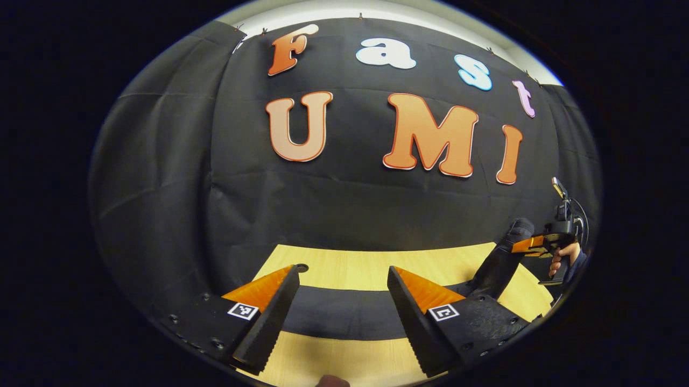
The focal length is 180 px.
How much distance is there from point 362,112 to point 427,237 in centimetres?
66.8

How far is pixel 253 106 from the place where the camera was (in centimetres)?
59.3

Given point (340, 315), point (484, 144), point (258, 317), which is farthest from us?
point (484, 144)

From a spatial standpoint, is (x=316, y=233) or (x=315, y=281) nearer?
(x=315, y=281)

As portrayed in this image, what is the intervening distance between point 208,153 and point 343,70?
0.703m

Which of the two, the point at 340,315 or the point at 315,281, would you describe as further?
the point at 315,281

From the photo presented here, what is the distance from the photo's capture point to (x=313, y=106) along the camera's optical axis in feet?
1.886

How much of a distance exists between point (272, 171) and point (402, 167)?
0.534m

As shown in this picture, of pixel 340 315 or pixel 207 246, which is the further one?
pixel 207 246

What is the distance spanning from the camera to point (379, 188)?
65.4 cm

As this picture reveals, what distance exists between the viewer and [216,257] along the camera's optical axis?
654 millimetres

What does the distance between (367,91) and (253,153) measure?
1.814 feet

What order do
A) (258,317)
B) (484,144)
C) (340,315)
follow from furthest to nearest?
(484,144)
(340,315)
(258,317)

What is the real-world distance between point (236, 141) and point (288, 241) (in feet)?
1.920

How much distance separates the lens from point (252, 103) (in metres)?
0.588

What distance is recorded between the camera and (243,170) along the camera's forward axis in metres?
0.663

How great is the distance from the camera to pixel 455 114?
1.651ft

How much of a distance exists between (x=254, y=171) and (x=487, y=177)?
3.473ft

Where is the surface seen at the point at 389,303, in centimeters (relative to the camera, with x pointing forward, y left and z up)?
(41.8, -13.9, -36.2)

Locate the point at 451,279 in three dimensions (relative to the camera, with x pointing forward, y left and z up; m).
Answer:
(0.493, -0.410, -0.351)

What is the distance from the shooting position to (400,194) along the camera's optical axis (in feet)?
2.150

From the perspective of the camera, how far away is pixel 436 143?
561mm

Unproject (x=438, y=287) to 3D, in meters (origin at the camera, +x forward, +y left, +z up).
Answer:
(0.099, -0.071, -0.077)
